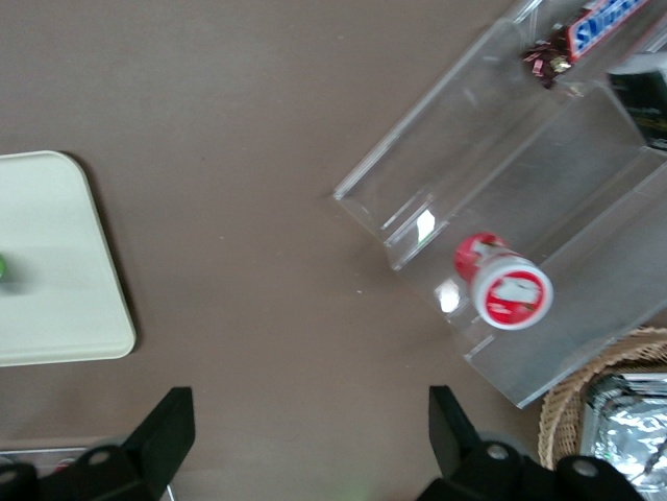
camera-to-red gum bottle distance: 293 mm.
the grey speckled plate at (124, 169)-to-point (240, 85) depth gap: Not visible.
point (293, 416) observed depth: 559 mm.
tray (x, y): (52, 261)
